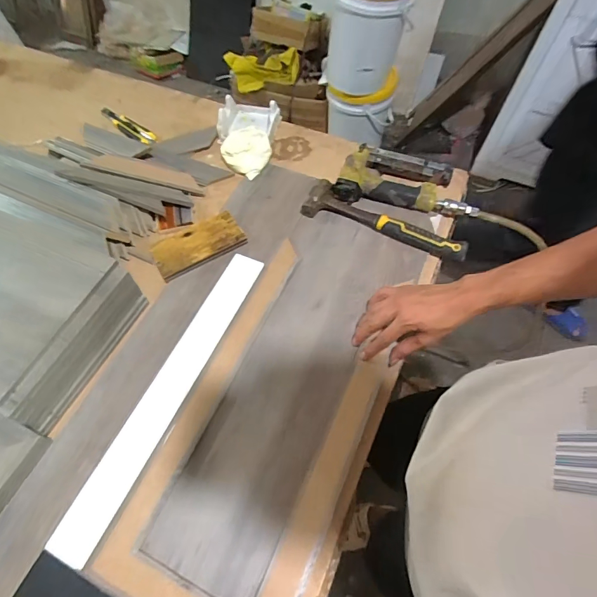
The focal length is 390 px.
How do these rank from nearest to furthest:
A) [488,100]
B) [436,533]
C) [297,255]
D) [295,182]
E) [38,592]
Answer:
[436,533], [38,592], [297,255], [295,182], [488,100]

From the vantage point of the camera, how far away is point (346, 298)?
0.610 m

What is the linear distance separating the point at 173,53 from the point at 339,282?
2.189 metres

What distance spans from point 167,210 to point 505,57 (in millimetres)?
1684

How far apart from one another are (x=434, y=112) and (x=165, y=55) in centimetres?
149.6

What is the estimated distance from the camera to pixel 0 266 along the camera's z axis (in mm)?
539

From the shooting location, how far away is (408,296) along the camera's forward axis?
1.677 feet

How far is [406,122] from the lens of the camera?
2133 mm

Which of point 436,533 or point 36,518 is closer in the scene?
point 436,533

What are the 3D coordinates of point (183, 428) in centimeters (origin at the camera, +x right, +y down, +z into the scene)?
(-15.0, 16.8, 49.3)

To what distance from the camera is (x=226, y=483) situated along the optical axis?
1.560 feet

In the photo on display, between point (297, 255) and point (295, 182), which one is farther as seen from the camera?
point (295, 182)

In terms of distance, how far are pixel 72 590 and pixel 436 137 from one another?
231.4 centimetres

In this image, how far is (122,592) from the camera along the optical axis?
1.342 feet

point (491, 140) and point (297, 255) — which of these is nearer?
point (297, 255)

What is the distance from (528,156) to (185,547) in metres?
1.987

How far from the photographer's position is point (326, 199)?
0.683 metres

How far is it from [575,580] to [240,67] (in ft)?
6.946

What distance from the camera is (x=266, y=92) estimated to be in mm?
1923

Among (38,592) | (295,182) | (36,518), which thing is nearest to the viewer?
(38,592)

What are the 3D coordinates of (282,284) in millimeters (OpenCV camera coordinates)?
(-26, -22, 604)

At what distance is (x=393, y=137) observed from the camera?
210.2 cm

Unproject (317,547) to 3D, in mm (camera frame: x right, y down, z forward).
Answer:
(20, 280, 435)
